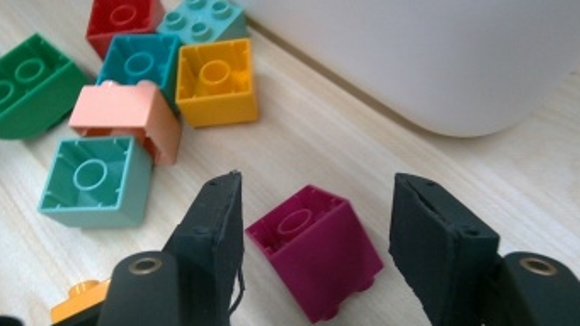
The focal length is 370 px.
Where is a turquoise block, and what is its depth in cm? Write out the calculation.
Position in the image: (96, 180)
Opposite edges: (95, 138), (95, 228)
Apparent size = 228 - 138 = 90 px
Actual size ≈ 3.6 cm
Depth = focal length × actual size / apparent size = 370 × 3.6 / 90 = 14.8 cm
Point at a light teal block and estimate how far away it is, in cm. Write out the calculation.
Position in the image: (203, 16)
Opposite edges: (165, 16), (244, 16)
Apparent size = 244 - 165 = 79 px
Actual size ≈ 3.7 cm
Depth = focal length × actual size / apparent size = 370 × 3.7 / 79 = 17.3 cm
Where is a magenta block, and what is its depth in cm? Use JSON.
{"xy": [315, 247], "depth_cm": 9.5}
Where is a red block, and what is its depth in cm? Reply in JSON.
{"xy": [125, 17], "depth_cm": 18.6}
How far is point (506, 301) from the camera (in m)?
0.064
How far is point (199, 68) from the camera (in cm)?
16.9
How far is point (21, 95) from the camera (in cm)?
16.6
